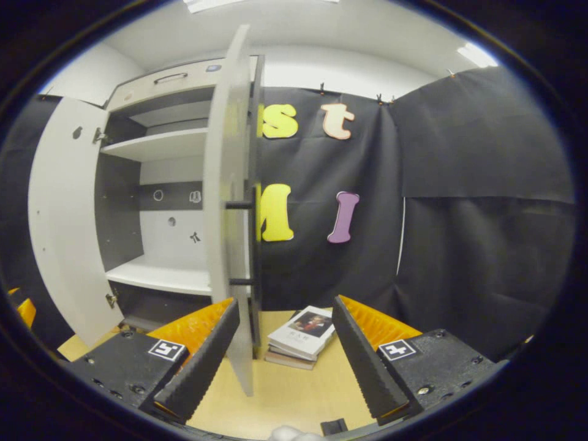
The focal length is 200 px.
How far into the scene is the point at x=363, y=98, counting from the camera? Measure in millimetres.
901

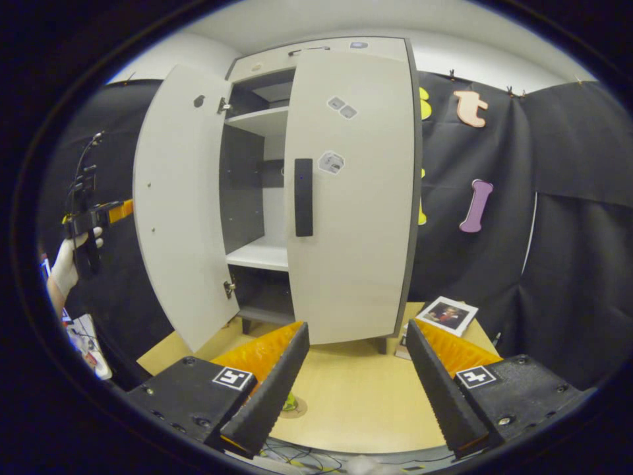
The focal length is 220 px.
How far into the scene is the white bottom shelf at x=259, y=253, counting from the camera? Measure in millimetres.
597

